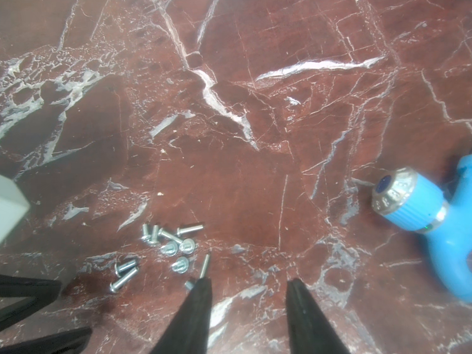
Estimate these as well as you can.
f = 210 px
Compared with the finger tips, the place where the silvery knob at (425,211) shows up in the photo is higher.
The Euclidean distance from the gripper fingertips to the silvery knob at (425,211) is 130mm.
